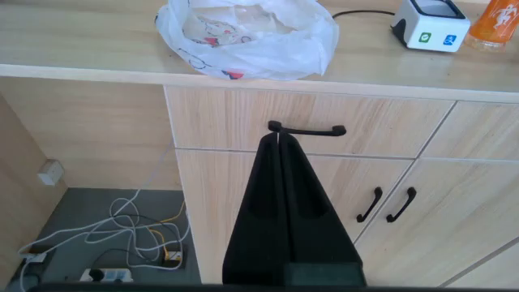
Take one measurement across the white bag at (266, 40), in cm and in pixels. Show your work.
Actual size ≈ 23.3 cm
Opposite edges: (165, 40), (337, 40)
Size in pixels = 337 - 165 = 172 px
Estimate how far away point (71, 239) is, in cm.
109.8
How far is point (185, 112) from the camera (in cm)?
40.8
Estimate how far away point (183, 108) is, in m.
0.402
